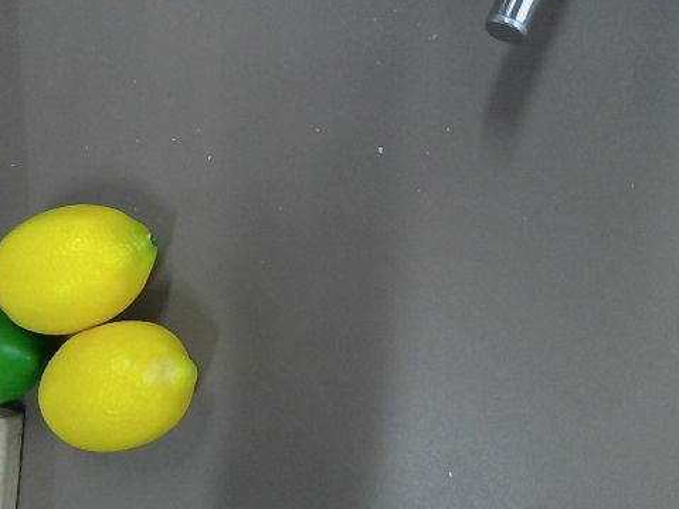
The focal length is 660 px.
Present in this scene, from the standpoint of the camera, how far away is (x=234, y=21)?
14.40 inches

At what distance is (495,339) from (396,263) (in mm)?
65

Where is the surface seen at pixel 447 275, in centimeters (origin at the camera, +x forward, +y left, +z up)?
(34.8, -5.7, -1.1)

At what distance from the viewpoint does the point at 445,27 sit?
344mm

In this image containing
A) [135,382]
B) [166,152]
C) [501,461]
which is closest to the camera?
[135,382]

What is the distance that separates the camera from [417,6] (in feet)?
1.138

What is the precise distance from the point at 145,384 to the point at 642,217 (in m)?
0.261

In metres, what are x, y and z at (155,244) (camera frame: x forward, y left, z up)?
(0.356, 0.100, 0.005)

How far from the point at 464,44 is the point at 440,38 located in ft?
0.043

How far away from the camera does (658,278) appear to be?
0.329 meters

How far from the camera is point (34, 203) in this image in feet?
1.287

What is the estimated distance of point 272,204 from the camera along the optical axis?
1.197ft

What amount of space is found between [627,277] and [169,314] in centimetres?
24.8

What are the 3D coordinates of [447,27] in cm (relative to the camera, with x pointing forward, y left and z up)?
(34.4, -5.7, 12.0)

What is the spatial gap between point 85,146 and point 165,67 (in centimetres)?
6.7

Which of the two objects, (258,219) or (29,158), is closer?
(258,219)

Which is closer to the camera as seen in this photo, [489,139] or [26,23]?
[489,139]

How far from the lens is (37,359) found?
0.363 m

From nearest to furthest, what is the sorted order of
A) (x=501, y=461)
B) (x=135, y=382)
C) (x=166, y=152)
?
(x=135, y=382)
(x=501, y=461)
(x=166, y=152)

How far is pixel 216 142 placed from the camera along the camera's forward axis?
14.56 inches

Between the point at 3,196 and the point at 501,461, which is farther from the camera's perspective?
the point at 3,196

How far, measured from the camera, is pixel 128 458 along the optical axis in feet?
1.264

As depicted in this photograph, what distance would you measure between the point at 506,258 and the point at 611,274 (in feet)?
0.170
